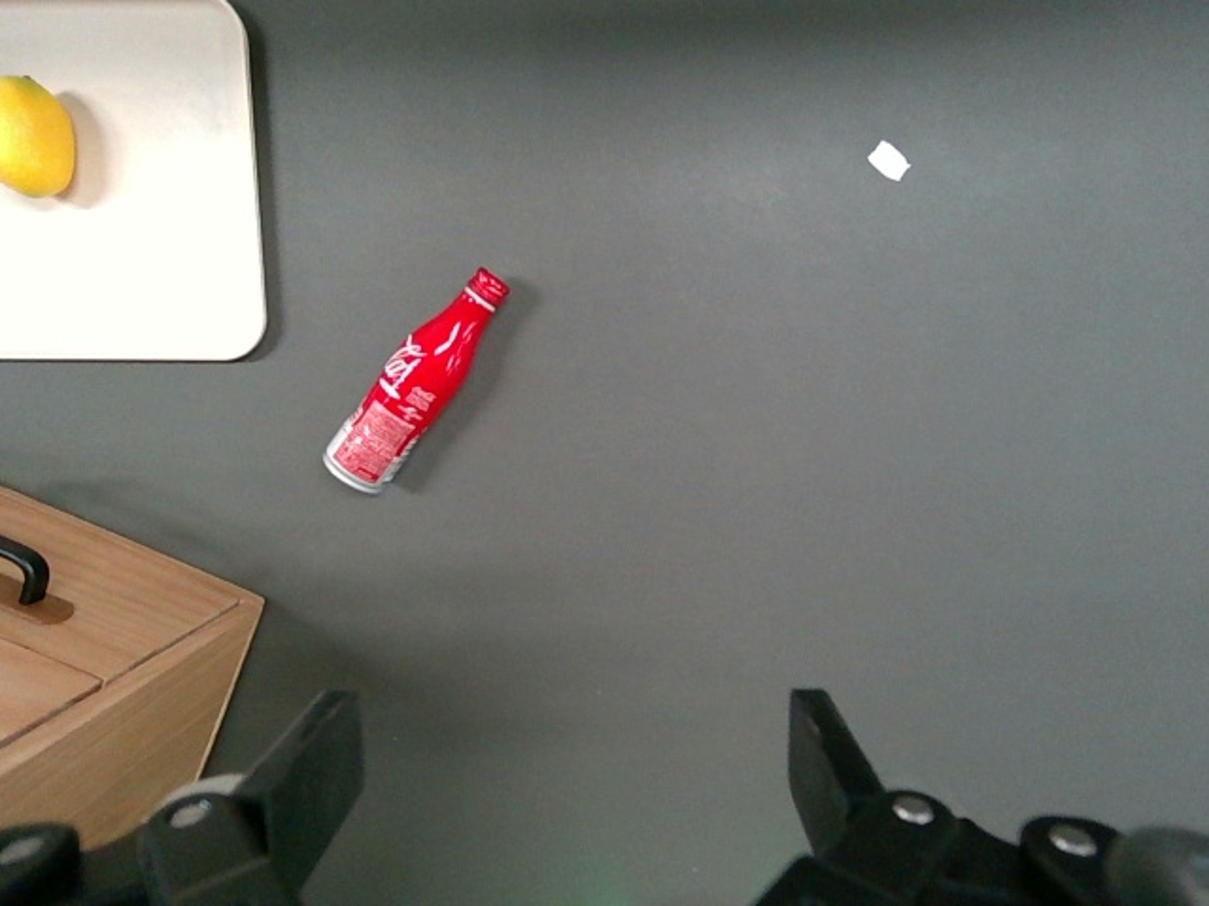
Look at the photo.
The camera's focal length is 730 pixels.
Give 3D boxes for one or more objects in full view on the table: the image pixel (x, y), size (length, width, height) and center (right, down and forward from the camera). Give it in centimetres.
- red bottle: [416, 384], [19.0, 5.2, 4.5], [-13.6, -5.2, 55.1] cm

